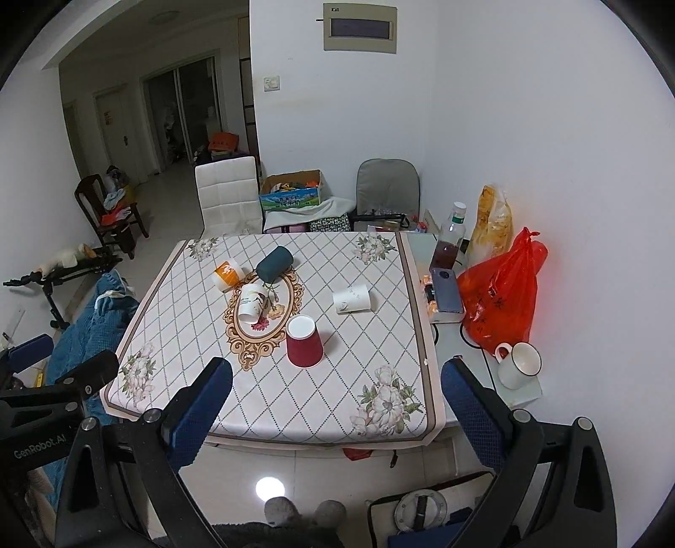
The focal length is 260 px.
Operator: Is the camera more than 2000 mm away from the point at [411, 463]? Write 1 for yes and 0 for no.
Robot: 0
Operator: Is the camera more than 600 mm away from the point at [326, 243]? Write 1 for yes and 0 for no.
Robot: 1
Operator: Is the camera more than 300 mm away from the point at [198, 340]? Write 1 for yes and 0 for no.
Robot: 1
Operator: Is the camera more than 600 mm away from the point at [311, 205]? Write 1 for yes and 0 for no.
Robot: 1
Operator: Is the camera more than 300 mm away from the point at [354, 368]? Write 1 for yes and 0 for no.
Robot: 1
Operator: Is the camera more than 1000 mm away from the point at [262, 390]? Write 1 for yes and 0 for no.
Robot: 0
